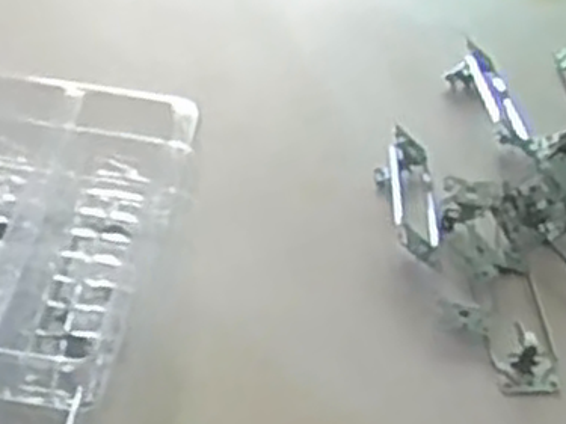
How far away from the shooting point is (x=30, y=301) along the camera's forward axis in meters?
0.454

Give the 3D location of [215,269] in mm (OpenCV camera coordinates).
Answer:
(-42, 36, 660)

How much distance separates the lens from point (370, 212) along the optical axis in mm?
687

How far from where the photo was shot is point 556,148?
28.28 inches

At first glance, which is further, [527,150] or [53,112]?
[527,150]

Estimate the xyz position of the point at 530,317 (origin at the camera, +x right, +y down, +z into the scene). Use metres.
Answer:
(0.143, 0.061, 0.619)

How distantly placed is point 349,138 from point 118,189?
0.270 metres

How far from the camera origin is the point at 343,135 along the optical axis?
74.5cm

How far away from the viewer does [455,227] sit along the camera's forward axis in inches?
25.43

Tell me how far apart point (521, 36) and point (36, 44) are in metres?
0.360

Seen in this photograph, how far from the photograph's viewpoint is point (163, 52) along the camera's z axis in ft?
2.584

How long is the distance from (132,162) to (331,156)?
0.237 metres

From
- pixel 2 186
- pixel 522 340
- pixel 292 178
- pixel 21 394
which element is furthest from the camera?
pixel 292 178

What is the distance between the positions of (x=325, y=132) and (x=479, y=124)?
0.104m

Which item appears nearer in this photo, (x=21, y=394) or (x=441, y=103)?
(x=21, y=394)

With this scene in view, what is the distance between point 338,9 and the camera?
0.821 meters

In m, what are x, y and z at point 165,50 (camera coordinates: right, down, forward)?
(-0.086, -0.117, 0.788)

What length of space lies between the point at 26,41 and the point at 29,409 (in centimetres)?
44.6

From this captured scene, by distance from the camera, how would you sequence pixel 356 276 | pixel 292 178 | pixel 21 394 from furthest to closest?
pixel 292 178 → pixel 356 276 → pixel 21 394

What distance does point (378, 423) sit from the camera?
1.818 feet

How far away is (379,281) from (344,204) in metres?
0.074

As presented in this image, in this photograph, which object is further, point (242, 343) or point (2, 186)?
point (242, 343)

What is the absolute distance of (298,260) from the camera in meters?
0.664
